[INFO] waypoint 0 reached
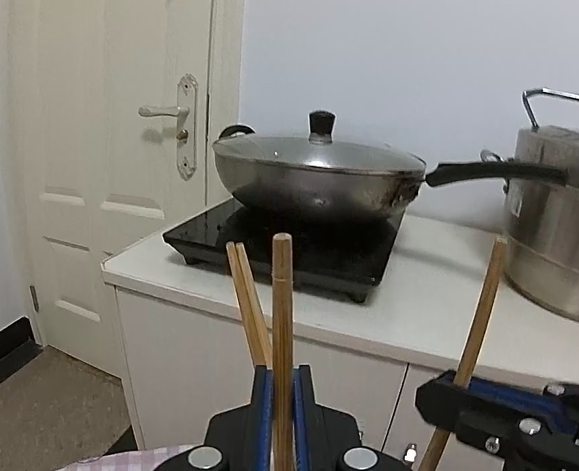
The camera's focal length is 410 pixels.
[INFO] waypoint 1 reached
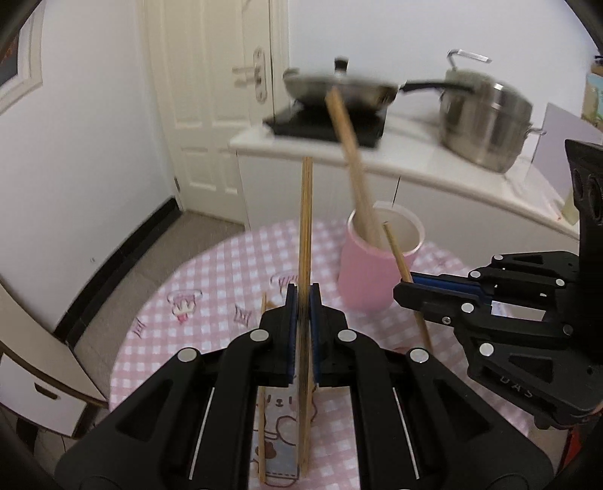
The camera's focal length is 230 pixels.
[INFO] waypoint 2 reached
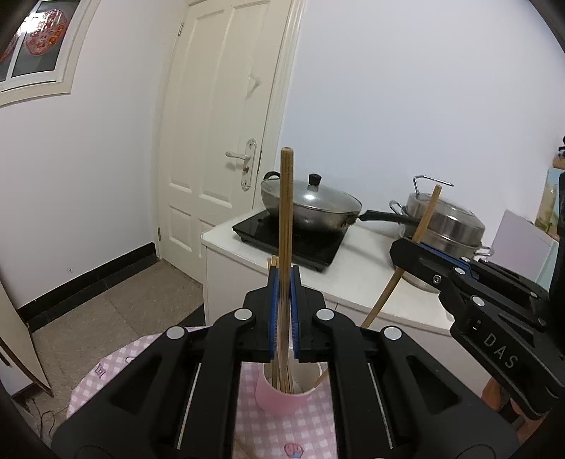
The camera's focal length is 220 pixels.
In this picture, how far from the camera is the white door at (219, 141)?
Depth: 106.5 centimeters.

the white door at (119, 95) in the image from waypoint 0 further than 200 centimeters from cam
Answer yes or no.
No.

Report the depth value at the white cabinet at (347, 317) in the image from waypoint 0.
Its depth is about 44.5 centimeters.

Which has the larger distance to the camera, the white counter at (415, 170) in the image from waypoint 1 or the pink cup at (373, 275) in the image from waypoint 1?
The white counter sits farther back.

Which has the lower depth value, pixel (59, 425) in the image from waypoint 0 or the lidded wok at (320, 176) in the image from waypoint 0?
The closer one is the lidded wok at (320, 176) in the image from waypoint 0.

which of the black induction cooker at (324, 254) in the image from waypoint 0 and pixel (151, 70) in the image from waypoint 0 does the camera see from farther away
Pixel (151, 70) in the image from waypoint 0.

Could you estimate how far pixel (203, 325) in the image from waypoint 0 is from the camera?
It's 47.5 centimeters away.

